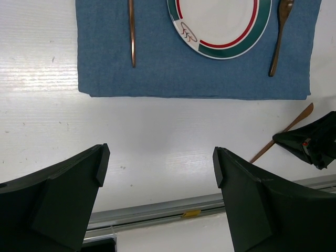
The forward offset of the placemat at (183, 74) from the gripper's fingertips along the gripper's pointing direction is 22.6 cm.
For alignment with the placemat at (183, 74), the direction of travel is right.
